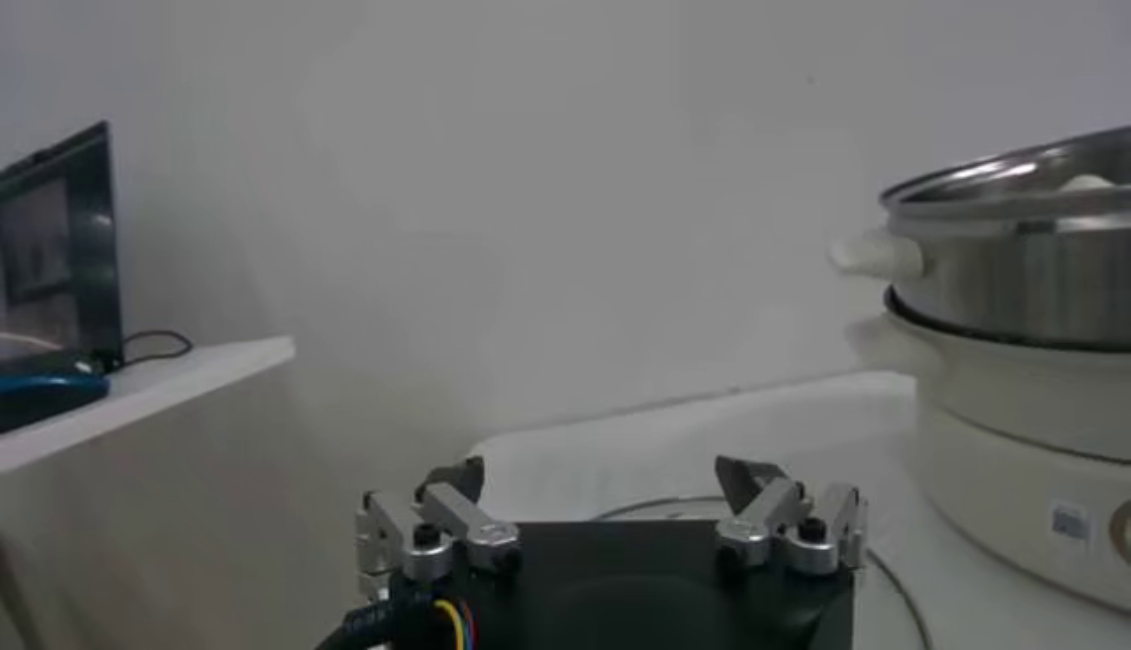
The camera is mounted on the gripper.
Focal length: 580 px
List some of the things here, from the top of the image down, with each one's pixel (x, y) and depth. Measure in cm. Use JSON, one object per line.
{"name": "metal steamer pot", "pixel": [1009, 276], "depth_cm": 28.1}
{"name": "white wall shelf", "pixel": [138, 393], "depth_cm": 40.1}
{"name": "white electric cooker", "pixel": [1025, 451], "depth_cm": 30.4}

